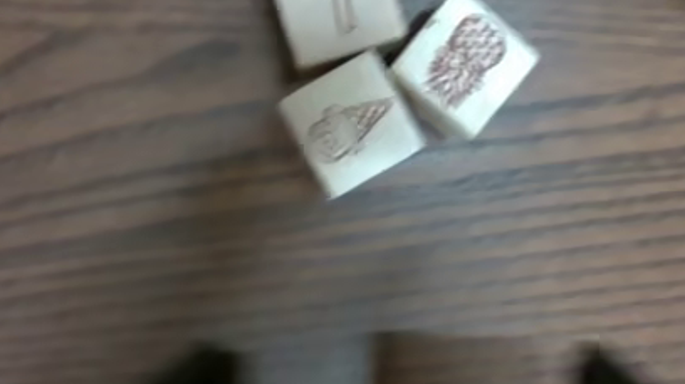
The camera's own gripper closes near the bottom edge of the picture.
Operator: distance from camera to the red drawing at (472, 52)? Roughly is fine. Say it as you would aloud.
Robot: one hundred forty-eight millimetres
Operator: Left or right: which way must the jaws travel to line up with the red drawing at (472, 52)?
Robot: right
